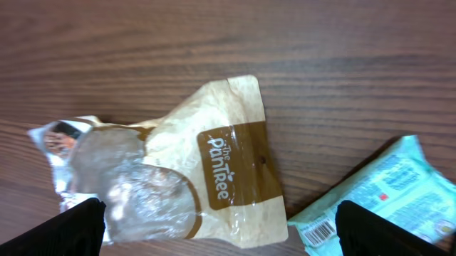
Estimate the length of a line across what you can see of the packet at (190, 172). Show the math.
True size ≈ 21.3 cm
Endpoints: (62, 200), (270, 156)
Apparent size = √((270 - 62)² + (200 - 156)²) = 213 px
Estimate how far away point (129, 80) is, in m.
0.242
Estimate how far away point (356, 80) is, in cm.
20.3
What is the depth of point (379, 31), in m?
0.198
